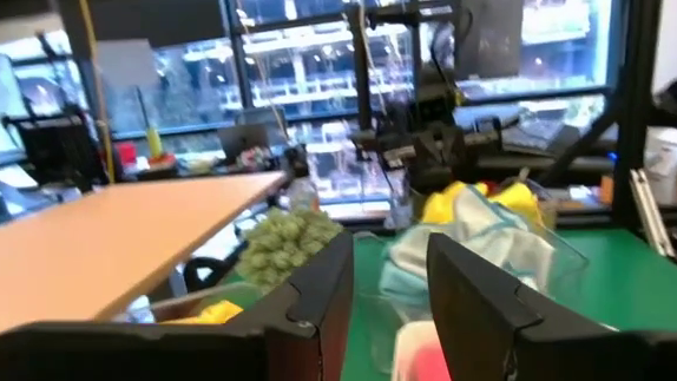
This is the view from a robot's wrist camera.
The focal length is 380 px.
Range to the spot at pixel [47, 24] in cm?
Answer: 338.3 cm
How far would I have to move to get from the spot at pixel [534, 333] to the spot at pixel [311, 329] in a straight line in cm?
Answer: 3.4 cm
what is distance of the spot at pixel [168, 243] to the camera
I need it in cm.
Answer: 82.0 cm
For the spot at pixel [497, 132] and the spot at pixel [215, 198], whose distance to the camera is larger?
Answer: the spot at pixel [215, 198]
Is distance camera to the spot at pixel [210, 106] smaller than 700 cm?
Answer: yes
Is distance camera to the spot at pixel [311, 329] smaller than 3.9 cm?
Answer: no
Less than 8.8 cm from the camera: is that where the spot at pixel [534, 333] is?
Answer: yes
